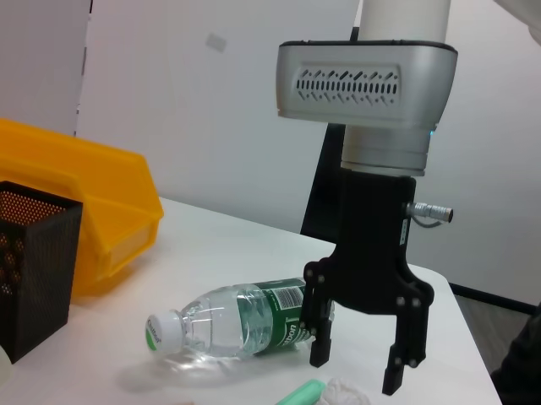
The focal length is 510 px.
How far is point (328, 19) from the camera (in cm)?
77.5
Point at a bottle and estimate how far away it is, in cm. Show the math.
Position in the image: (232, 323)
Edge pixels: (221, 288), (232, 357)
Size in pixels = √((232 − 221)² + (357 − 288)²) = 70 px
Actual size ≈ 5.7 cm
Distance from the camera = focal length × actual size / size in pixels = 510 × 5.7 / 70 = 41.5 cm
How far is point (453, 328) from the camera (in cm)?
60.8
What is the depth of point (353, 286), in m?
0.329
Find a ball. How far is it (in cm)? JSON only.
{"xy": [342, 392], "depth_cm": 37.6}
